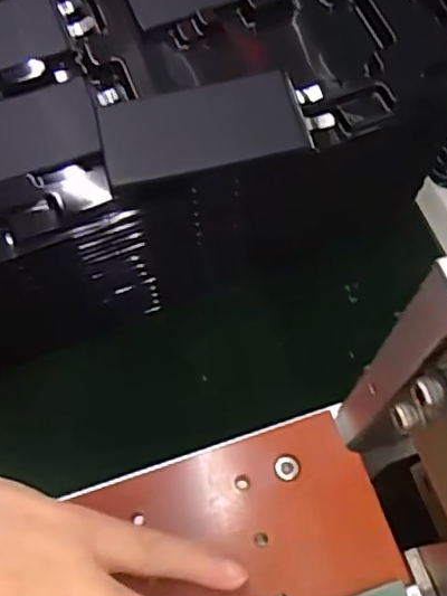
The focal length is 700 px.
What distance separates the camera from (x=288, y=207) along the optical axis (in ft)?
1.081

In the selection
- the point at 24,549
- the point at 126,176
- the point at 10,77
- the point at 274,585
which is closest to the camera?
the point at 24,549

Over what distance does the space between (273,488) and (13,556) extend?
9.2 cm

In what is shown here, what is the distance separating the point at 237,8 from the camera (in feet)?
1.075

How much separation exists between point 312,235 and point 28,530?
0.192 m

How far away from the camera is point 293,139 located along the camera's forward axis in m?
0.284

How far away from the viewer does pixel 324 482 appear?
261 millimetres

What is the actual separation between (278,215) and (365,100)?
6.6 centimetres

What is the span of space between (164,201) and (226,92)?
5.4 cm

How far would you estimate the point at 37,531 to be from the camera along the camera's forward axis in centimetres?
22.8

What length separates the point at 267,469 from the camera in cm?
26.2

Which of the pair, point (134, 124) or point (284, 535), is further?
point (134, 124)

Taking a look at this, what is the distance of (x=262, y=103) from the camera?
0.955 feet

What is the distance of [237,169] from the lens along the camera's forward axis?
0.291 meters

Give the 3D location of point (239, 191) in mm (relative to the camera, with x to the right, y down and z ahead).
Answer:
(7, -48, 309)

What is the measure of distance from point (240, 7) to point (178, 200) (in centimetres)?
10.6

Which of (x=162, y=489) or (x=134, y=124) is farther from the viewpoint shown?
(x=134, y=124)

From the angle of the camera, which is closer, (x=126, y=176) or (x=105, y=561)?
(x=105, y=561)

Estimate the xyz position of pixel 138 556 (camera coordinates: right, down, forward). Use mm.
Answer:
(-28, 82, 231)

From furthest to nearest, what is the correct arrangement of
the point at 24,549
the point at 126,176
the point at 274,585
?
the point at 126,176 → the point at 274,585 → the point at 24,549

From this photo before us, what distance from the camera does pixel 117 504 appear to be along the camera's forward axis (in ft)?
0.835

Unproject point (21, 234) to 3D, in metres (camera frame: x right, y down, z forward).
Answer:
(-0.086, -0.028, 0.298)

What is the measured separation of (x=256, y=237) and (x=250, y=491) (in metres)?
0.131
